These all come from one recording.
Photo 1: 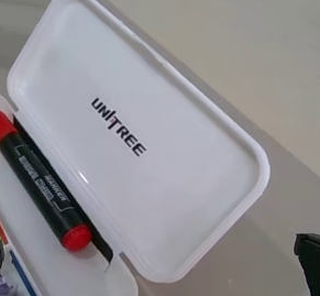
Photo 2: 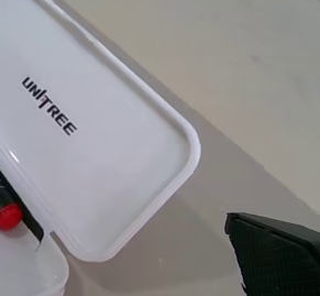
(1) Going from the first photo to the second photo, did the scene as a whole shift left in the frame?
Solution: yes
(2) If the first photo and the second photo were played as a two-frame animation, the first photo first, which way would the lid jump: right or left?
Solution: left
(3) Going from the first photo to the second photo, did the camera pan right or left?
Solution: right
